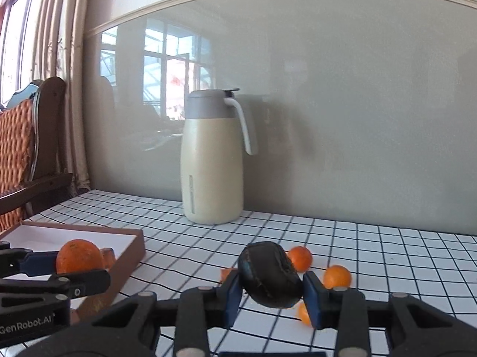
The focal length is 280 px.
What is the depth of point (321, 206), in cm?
63.6
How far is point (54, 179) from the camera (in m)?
0.68
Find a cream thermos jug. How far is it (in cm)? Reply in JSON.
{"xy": [215, 133], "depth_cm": 51.1}
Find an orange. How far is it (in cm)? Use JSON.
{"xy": [79, 255], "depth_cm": 16.7}
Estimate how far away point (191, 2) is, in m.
0.55
